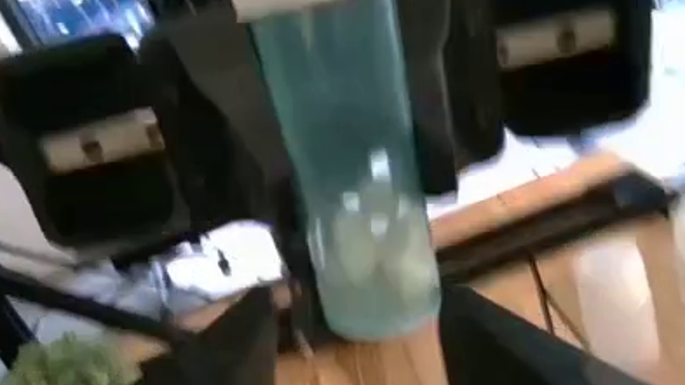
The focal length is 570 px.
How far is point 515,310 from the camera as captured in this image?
586 millimetres

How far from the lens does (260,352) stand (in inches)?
3.14

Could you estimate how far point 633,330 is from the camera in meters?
0.286

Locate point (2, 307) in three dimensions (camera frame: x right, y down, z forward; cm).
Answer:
(-37.2, 12.6, 59.2)

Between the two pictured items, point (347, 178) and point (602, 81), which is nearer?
point (347, 178)

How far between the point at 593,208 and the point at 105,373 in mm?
570

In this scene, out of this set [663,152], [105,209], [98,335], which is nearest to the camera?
[105,209]

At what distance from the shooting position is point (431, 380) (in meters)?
0.542

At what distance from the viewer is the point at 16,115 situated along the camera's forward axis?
168 mm

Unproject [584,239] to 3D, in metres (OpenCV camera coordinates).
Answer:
(0.271, 0.053, 0.645)

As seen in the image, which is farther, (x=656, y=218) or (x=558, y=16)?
(x=656, y=218)

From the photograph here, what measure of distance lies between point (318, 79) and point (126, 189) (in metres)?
0.112

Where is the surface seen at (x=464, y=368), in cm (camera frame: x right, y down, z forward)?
(2.0, 2.8, 9.1)

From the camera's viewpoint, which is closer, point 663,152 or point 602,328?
point 602,328

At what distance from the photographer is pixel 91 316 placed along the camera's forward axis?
60.9 centimetres

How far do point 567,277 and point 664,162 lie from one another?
194.4 cm

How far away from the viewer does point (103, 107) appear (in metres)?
0.173

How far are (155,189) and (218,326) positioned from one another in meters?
0.110

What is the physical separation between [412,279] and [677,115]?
2826 mm

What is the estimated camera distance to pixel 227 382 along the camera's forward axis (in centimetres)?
6.6

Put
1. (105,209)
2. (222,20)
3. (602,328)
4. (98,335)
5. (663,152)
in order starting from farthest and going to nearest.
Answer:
1. (663,152)
2. (98,335)
3. (602,328)
4. (105,209)
5. (222,20)

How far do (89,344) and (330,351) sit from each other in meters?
0.262

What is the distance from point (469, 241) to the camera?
701 millimetres
